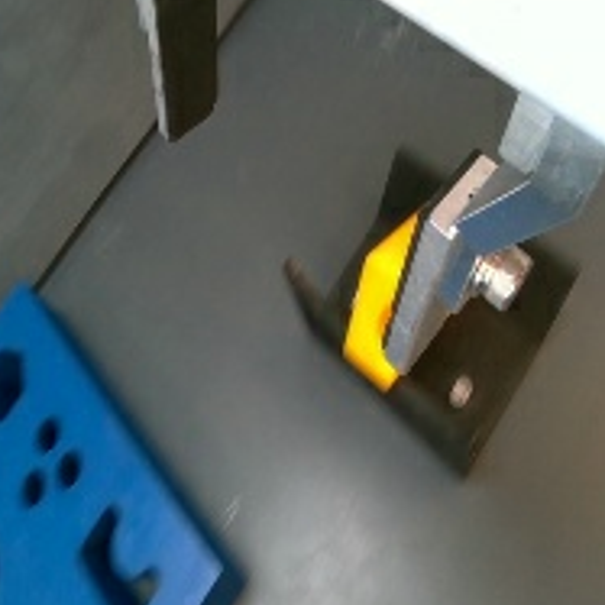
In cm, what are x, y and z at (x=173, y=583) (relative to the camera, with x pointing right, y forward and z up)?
(-7.0, 26.8, -11.5)

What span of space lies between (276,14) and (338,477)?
311 millimetres

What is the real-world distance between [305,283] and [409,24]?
0.221 m

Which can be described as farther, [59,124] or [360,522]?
[59,124]

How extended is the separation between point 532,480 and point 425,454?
5.8 centimetres

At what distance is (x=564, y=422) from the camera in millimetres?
301

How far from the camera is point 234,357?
0.358 metres

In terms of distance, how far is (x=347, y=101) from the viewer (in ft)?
1.334

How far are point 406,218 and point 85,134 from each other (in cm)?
26.9

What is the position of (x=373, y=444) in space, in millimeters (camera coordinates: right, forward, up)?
(44, 320, -67)

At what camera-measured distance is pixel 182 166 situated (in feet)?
1.391

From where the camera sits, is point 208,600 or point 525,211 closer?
point 525,211

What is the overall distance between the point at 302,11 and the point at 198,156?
13.4cm

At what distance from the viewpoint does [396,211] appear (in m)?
0.350

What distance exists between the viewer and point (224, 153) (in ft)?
1.372

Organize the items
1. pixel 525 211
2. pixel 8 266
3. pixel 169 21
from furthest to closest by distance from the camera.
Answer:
pixel 8 266, pixel 169 21, pixel 525 211

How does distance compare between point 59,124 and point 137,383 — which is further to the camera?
point 59,124

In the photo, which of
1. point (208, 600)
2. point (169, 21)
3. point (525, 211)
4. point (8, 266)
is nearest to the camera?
point (525, 211)

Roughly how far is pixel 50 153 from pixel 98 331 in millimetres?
121

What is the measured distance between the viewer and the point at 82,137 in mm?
413

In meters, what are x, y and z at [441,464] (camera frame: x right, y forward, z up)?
(0.082, 0.308, -0.072)

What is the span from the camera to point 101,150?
0.421m

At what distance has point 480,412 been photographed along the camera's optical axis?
1.003 feet
